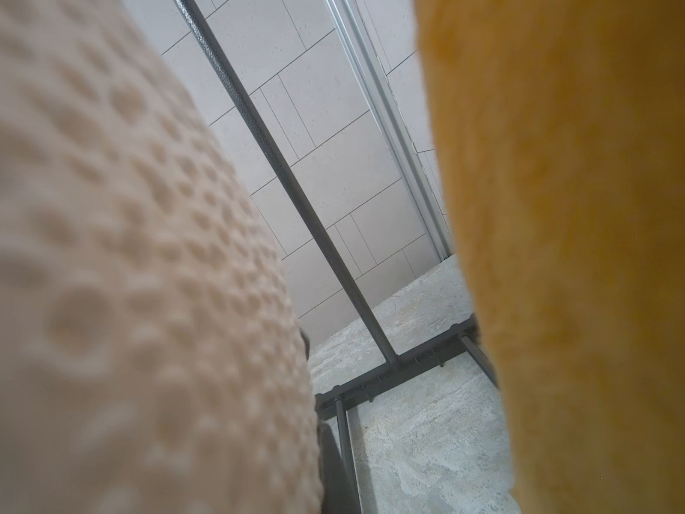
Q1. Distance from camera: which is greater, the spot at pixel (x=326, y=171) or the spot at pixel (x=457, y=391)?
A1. spot at pixel (x=326, y=171)

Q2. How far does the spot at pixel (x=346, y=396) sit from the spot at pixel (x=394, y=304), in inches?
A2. 8.2

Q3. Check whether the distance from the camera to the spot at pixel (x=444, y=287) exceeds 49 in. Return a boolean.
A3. False

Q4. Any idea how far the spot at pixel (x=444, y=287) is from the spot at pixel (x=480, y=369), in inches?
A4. 7.3

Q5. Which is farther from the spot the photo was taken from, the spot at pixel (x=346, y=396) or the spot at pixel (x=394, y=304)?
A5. spot at pixel (x=394, y=304)

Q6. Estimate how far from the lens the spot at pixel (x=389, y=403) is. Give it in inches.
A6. 15.4

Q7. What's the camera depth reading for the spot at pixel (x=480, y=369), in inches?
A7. 14.6

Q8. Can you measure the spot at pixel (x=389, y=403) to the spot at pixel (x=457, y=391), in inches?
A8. 3.4

